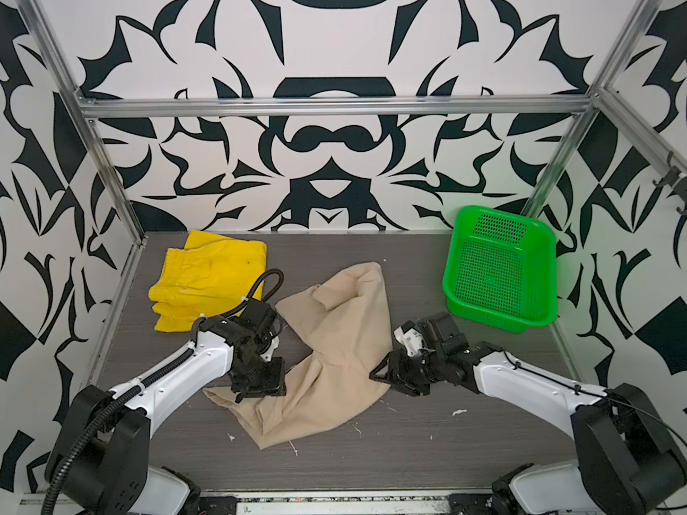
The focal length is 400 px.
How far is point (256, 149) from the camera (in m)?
1.073
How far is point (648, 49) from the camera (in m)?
0.818
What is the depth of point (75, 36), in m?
0.852
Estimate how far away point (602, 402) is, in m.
0.480
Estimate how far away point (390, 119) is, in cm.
100.5
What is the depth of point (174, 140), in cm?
104.3
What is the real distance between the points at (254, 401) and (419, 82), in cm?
80.8
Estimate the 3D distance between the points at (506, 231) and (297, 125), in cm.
68.2
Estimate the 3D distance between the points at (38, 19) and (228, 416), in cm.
90.4
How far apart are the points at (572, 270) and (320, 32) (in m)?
0.841
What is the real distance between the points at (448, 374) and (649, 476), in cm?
28.5
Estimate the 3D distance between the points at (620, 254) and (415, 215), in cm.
53.1
